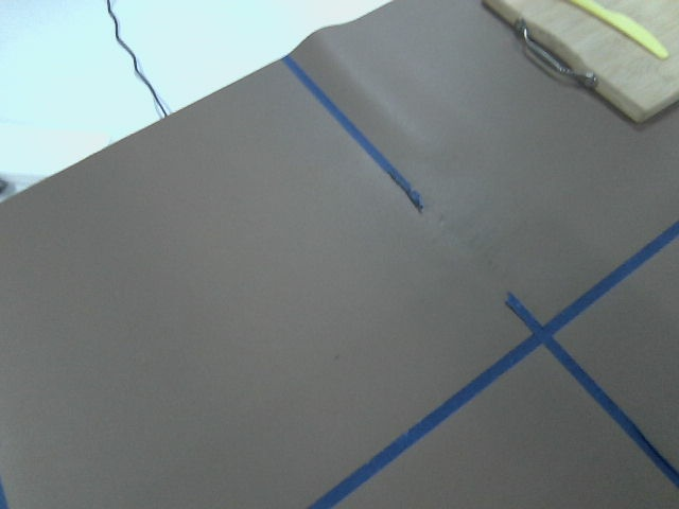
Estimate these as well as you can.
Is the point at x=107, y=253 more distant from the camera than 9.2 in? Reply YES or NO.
YES
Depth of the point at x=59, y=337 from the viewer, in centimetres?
41.5 cm
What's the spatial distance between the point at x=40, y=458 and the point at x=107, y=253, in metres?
0.176 m
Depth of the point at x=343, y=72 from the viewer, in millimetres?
542 mm
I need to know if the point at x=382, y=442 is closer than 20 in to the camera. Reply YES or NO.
YES
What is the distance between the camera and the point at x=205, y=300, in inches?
16.7 in
